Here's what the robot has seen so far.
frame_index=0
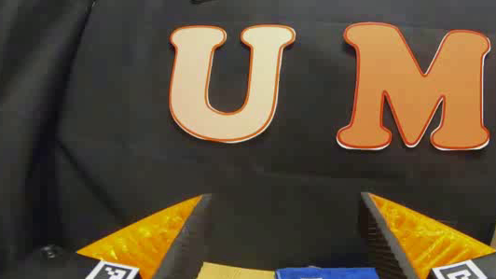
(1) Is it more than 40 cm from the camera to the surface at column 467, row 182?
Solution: yes
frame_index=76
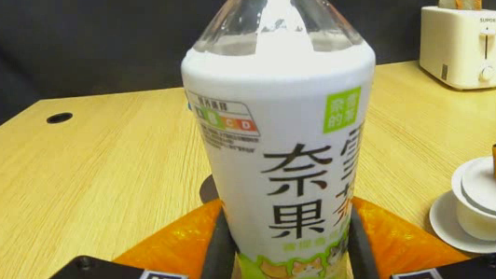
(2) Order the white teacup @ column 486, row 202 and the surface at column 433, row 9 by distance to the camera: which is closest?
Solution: the white teacup @ column 486, row 202
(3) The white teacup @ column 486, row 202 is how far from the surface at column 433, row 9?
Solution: 48.4 cm
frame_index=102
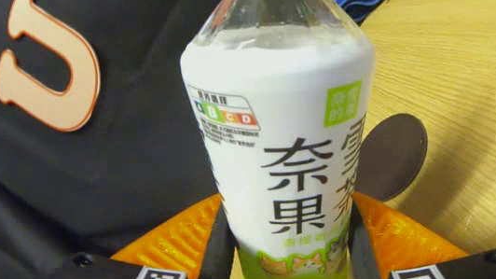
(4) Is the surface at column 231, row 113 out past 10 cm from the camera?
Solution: no
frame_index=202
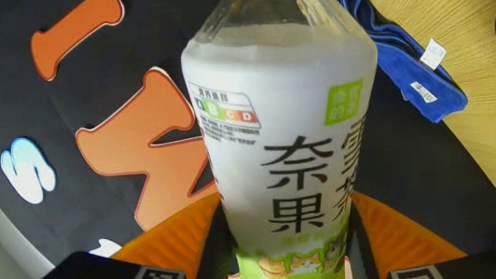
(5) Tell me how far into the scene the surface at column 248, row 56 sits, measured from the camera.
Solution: 6.9 cm
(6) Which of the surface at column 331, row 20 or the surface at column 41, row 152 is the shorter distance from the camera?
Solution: the surface at column 331, row 20
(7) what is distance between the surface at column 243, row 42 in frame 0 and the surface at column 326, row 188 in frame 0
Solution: 38.8 cm
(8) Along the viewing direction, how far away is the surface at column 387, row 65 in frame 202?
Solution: 45.2 cm
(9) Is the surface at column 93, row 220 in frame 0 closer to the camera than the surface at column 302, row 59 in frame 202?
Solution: no
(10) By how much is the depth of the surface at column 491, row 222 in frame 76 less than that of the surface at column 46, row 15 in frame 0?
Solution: 50.1 cm
